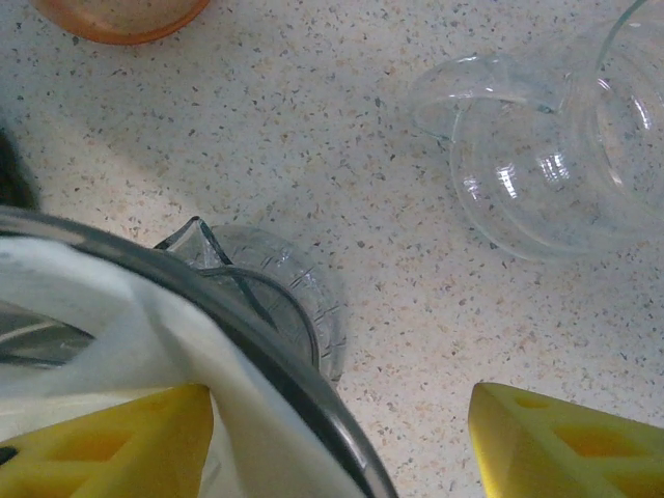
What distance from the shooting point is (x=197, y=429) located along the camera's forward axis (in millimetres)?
84

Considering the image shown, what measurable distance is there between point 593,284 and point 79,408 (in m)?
0.24

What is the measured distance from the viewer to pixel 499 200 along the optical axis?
0.22m

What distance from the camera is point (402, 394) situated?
0.22 meters

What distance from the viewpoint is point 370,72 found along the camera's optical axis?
210 millimetres

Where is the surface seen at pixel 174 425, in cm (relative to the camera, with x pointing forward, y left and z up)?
(7.4, 2.9, -3.2)

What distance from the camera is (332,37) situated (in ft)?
0.69

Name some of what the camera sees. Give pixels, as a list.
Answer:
- orange dish (119, 16)

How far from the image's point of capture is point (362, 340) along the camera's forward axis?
0.21m

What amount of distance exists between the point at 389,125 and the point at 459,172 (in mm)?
45

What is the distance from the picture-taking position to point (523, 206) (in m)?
0.21

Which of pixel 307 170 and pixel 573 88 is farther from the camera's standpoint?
pixel 307 170

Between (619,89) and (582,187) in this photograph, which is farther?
(619,89)

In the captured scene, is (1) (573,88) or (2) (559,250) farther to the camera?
(2) (559,250)

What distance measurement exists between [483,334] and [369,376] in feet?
0.21

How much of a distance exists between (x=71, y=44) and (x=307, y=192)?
0.14 m

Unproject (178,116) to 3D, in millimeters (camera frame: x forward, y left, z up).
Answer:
(206, 79, 70)

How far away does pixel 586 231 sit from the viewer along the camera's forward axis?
0.22 m
